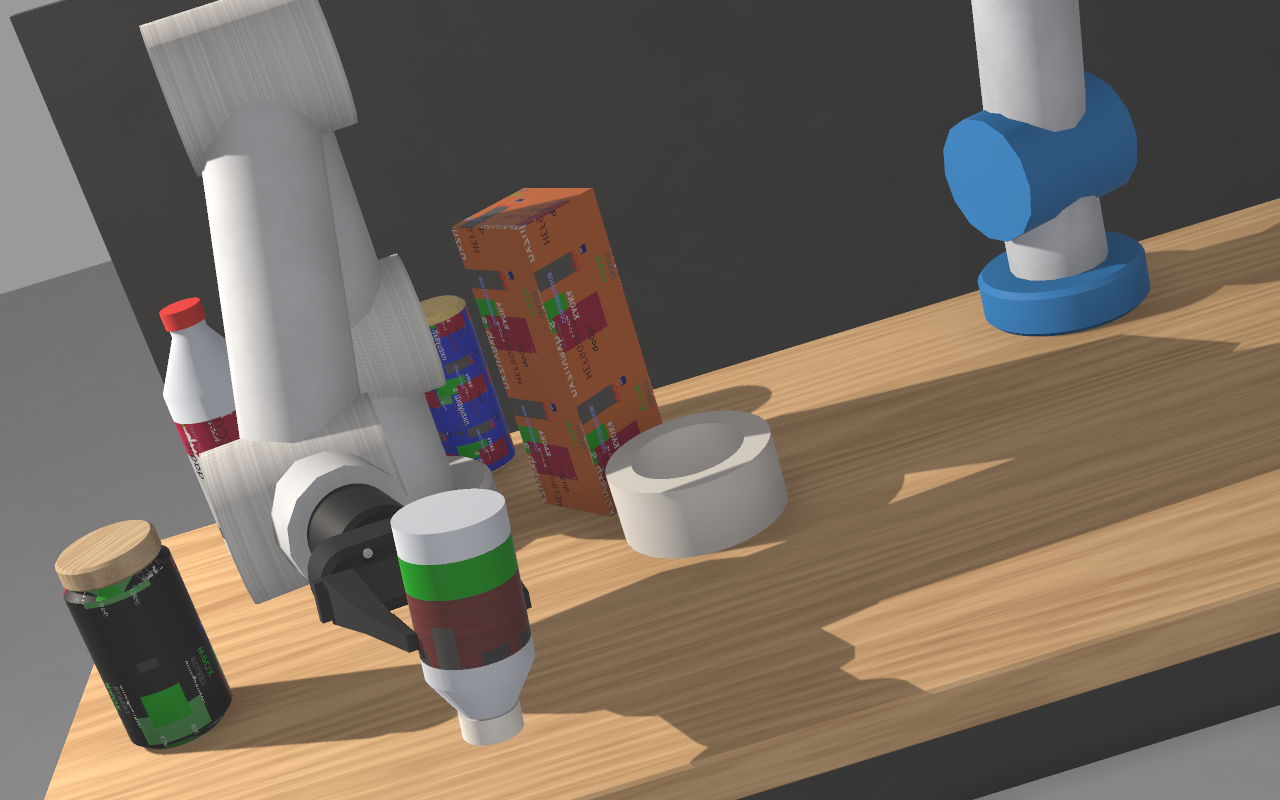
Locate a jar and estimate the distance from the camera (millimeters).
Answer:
(144, 634), 979 millimeters

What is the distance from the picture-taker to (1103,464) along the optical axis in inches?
39.98

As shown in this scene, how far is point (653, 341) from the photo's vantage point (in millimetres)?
1627

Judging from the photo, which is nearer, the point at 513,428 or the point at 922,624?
the point at 922,624

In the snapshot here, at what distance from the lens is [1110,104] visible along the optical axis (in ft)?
3.874

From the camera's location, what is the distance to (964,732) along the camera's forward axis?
1.835 metres

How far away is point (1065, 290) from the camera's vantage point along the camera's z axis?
1.188 meters

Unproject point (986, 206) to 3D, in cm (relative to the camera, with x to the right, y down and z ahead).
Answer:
(25.1, -14.0, 120.2)

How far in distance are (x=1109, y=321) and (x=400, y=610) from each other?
1.783 ft

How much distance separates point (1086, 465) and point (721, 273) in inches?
25.28

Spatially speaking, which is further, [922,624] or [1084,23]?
[1084,23]

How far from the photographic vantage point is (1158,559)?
905 mm

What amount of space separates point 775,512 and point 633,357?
0.502 ft

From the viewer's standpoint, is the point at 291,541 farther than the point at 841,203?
No

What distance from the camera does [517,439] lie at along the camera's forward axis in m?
1.305

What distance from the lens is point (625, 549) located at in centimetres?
108.6

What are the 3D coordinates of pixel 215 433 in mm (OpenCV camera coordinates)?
(-305, 24, 1195)

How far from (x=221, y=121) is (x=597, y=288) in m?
0.267
